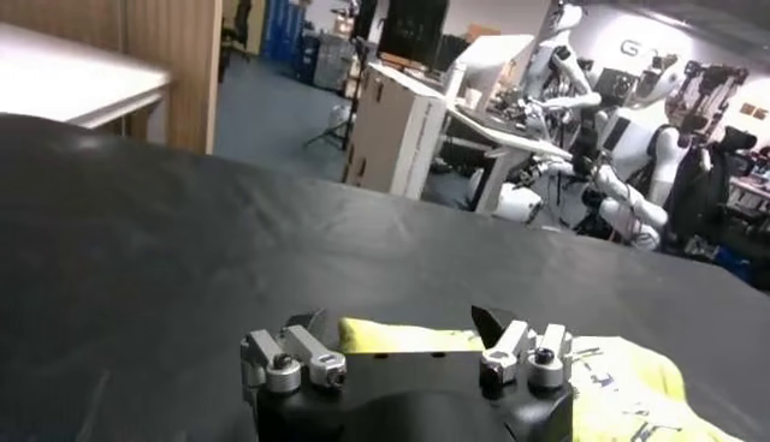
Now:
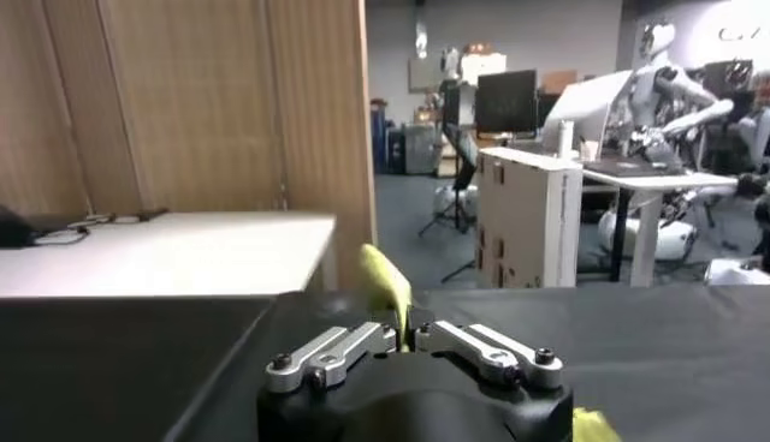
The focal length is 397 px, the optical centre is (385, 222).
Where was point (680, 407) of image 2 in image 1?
[387, 290]
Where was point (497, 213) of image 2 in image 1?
[367, 131]
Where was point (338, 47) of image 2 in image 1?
out of view
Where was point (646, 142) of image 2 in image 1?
[528, 111]
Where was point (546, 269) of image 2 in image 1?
[393, 187]
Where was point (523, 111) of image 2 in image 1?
[427, 41]
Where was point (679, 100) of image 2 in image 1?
[564, 82]
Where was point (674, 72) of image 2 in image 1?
[567, 53]
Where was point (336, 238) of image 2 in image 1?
[171, 102]
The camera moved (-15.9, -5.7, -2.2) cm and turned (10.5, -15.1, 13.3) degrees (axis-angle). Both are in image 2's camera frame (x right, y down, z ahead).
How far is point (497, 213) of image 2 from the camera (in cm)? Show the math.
Match in image 1: (367, 131)
Lens distortion: small
With the camera's turn undone = (367, 131) rotated by (-10.5, 15.1, -13.3) degrees = (459, 198)
Disparity in x = 459 - 497 = -38 px
Pixels from centre = 459 - 385 = 74 px
Depth = (focal length × move right - pixels from centre × move ahead) / disparity = (397 × (-15.9) - 74 × (-2.2)) / (-38) = (-6312.3 - (-162.8)) / (-38) = -6149.5 / (-38) = 161.8 cm
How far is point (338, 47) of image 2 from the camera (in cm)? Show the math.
Match in image 1: out of view, so can't triangulate
Depth by eye ≈ 100.4 cm
